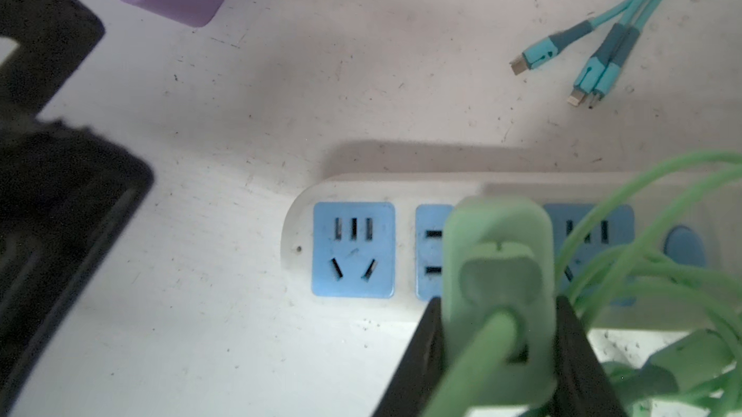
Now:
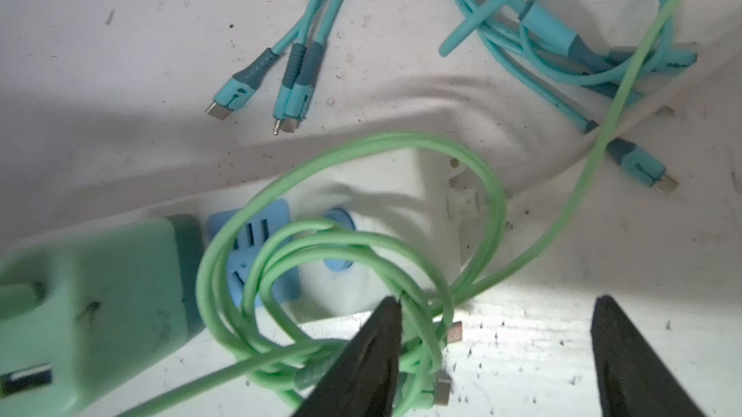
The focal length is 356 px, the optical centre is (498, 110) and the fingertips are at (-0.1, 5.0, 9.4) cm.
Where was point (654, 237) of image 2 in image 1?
out of view
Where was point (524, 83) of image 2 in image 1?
out of view
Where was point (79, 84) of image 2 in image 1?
out of view
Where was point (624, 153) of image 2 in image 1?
out of view
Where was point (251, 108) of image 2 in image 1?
[544, 71]
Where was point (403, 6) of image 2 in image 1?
[724, 16]
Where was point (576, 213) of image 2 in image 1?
out of view
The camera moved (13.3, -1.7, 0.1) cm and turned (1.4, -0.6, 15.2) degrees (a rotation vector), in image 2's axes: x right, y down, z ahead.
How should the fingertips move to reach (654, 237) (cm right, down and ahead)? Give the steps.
Same point in image 1: out of view, so can't triangulate
Depth by eye: about 14.1 cm
Right of the camera: about 6.2 cm
Down from the camera: about 4.7 cm
From the fingertips = (right, down, depth) - fingertips = (6.2, 4.7, 14.1) - (-0.1, 5.0, 9.4) = (6.3, -0.3, 4.7) cm
Between the fingers? no
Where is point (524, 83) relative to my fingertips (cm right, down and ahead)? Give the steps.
Same point in image 1: out of view, so can't triangulate
Depth by eye: about 14.9 cm
Right of the camera = (x - centre x) * depth / focal length = (524 - 498) * 14.9 / 356 = 1.1 cm
Down from the camera = (y - centre y) * depth / focal length = (83 - 110) * 14.9 / 356 = -1.1 cm
From the fingertips = (right, down, depth) - fingertips = (1.1, -1.1, 14.9) - (-0.1, 5.0, 9.4) = (1.2, -6.1, 5.5) cm
Between the fingers? no
